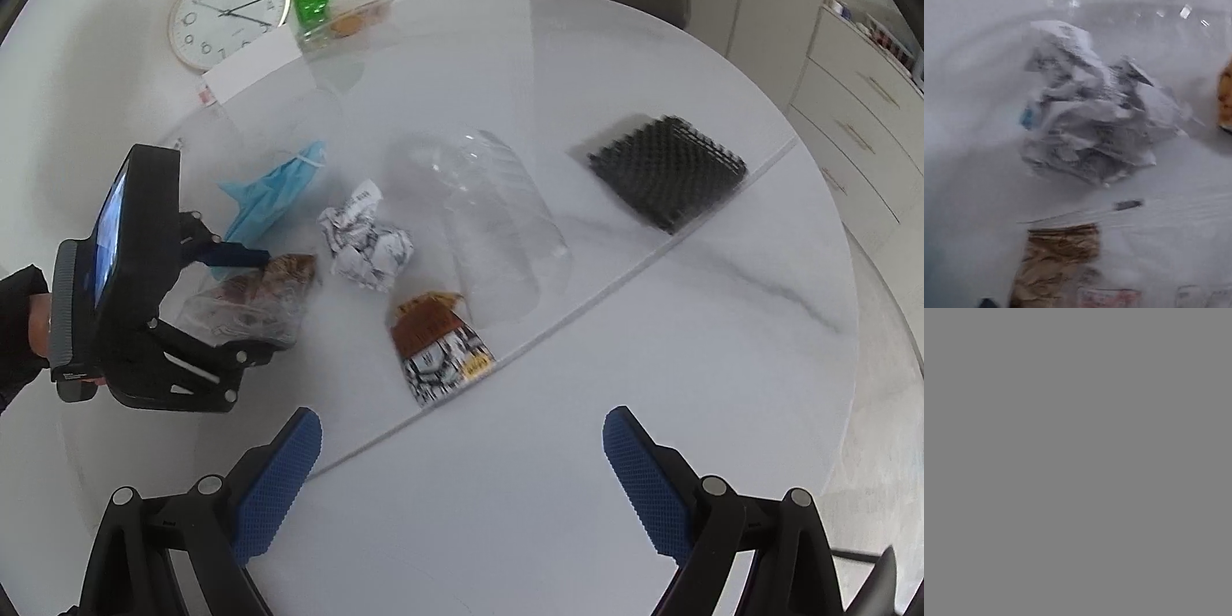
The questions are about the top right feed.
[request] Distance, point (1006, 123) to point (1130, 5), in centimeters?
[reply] Approximately 10.7 cm.
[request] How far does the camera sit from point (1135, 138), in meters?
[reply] It's 0.110 m away.
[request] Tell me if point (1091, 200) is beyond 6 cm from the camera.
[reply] Yes.
